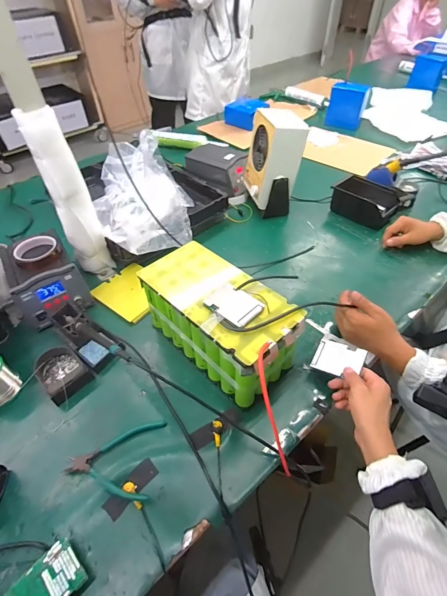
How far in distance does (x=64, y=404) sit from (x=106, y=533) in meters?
0.217

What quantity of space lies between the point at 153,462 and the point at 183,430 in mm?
63

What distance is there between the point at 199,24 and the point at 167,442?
1.681m

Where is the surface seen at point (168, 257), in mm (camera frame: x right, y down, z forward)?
(-104, -76, 610)

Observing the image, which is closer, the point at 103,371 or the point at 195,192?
the point at 103,371

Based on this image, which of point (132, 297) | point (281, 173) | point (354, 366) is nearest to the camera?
point (354, 366)

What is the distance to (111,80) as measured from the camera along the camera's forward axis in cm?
218.2

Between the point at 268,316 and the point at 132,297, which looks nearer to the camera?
the point at 268,316

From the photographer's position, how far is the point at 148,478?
18.93 inches

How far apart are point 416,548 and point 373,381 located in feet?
0.687

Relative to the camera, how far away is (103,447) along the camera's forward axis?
0.507m

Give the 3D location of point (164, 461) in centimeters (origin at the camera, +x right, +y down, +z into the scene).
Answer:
(-9.1, 25.1, 49.4)

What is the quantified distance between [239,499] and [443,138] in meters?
1.480

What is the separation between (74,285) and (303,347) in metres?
0.483

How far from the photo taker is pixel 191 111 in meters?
1.627

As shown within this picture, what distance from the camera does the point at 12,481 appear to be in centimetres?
48.7

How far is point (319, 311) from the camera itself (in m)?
0.686

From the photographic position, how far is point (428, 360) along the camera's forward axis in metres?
0.555

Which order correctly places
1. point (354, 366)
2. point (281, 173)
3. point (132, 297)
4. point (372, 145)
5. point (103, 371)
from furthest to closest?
point (372, 145)
point (281, 173)
point (132, 297)
point (103, 371)
point (354, 366)

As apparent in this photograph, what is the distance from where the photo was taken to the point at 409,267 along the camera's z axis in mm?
781

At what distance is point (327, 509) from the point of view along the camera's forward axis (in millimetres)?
944

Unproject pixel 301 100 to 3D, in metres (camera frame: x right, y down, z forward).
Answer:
(0.376, -0.957, 1.560)

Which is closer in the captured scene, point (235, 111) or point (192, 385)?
point (192, 385)
